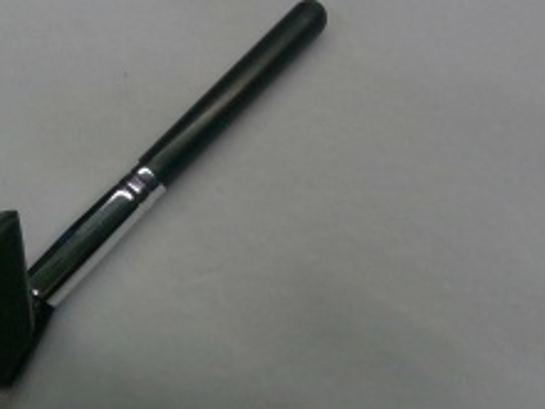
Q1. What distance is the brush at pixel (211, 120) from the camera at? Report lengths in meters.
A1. The range from the camera to the brush at pixel (211, 120) is 0.156 m.

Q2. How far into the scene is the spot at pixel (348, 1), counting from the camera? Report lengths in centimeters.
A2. The estimated depth of the spot at pixel (348, 1) from the camera is 17.5 cm.

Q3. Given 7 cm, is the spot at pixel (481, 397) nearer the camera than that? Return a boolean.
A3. False

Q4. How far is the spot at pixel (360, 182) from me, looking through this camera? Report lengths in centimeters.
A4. Along the camera's viewing axis, the spot at pixel (360, 182) is 16.1 cm out.

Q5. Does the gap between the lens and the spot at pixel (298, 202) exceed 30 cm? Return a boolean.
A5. False

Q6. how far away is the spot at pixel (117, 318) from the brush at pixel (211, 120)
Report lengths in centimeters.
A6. Measured in 3D, the distance from the brush at pixel (211, 120) to the spot at pixel (117, 318) is 6.3 cm.

